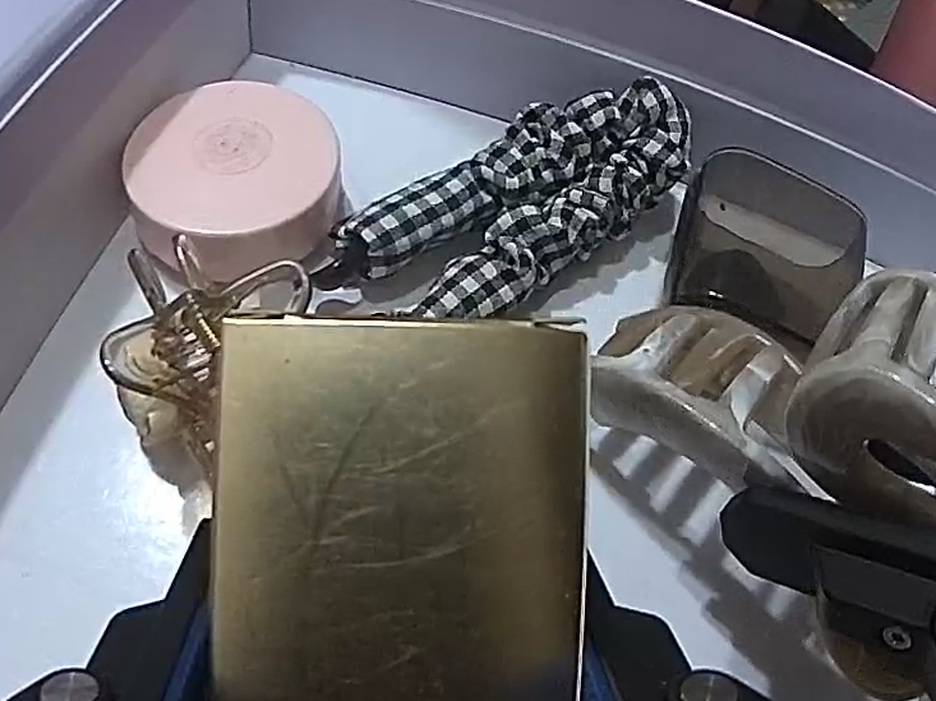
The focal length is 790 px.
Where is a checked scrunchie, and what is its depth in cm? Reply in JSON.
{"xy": [526, 211], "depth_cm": 16.8}
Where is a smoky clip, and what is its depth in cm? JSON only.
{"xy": [765, 243], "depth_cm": 15.4}
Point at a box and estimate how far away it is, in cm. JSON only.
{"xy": [641, 19], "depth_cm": 17.4}
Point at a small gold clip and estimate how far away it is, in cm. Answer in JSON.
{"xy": [181, 358], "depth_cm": 14.3}
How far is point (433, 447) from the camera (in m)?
0.09
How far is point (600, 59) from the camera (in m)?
0.19
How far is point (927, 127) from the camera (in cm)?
16.0
